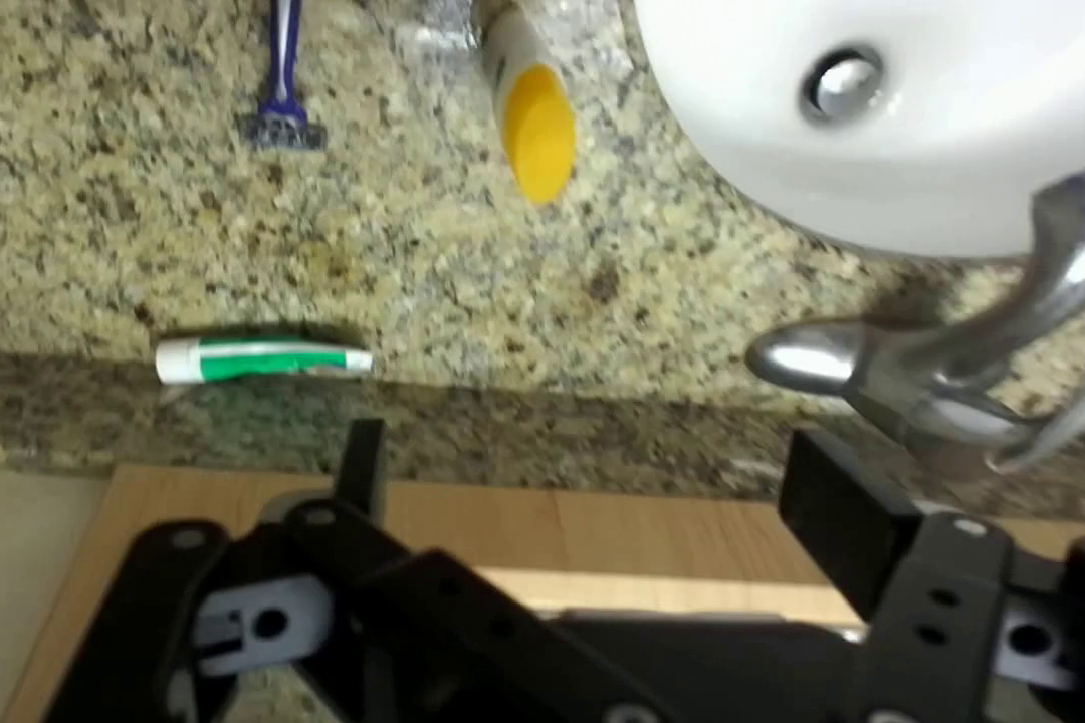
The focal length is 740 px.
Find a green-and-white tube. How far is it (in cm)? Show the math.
Position in the image: (264, 359)
Edge pixels: (154, 363), (368, 350)
Span in pixels = √((368 − 154)² + (363 − 350)²) = 214 px
Actual span ≈ 11.6 cm
Distance = focal length × actual span ÷ span in pixels = 740 × 11.6 ÷ 214 = 40.1 cm
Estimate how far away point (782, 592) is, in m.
0.35
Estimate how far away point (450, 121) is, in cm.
34.7
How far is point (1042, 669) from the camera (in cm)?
11.4
